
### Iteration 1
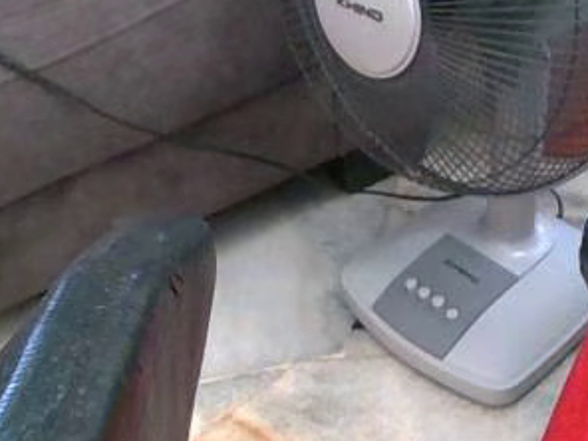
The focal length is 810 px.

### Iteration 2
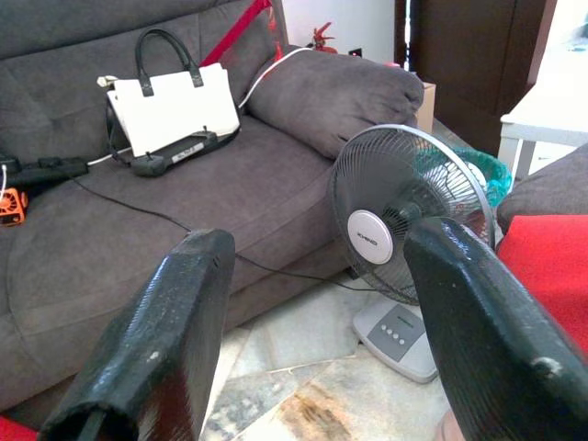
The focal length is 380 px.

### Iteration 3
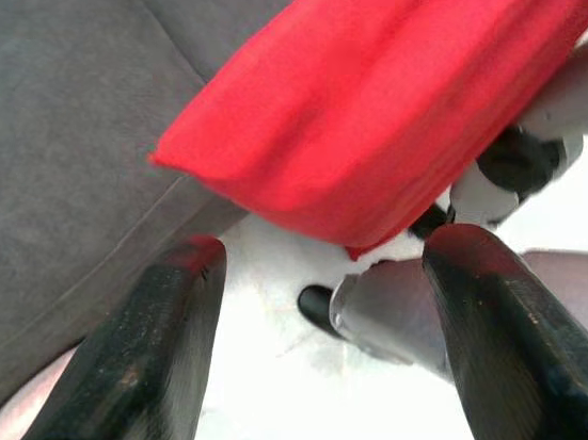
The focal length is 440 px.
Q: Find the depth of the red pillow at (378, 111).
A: 18.6 cm
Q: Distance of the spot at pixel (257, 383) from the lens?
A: 68.5 cm
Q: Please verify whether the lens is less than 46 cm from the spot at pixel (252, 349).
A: No
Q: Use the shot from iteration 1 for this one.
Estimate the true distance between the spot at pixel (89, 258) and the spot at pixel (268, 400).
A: 70.5 cm
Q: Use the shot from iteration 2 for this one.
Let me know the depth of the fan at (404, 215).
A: 62.7 cm
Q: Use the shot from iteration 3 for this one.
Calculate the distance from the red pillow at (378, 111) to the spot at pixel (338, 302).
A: 27.7 cm
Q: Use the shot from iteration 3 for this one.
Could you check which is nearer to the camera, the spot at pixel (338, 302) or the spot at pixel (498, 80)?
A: The spot at pixel (498, 80)
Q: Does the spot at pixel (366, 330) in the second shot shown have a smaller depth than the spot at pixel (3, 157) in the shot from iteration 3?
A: No
